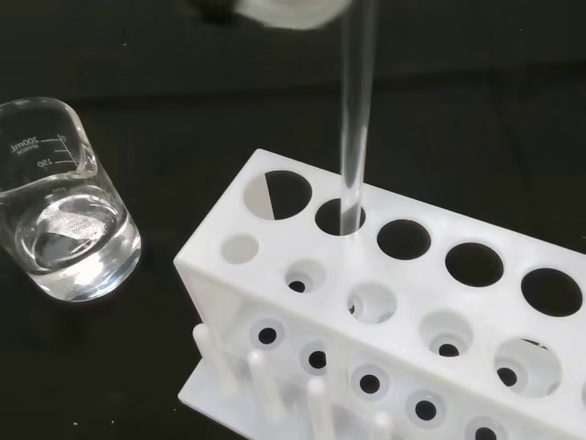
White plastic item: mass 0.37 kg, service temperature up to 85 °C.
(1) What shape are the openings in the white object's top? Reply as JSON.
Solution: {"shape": "round"}
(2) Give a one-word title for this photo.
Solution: Laboratory
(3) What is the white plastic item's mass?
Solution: 0.37 kg
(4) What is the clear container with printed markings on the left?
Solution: It is a glass beaker holding some clear liquid.
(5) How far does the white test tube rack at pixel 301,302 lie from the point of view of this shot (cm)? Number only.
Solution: 21.4
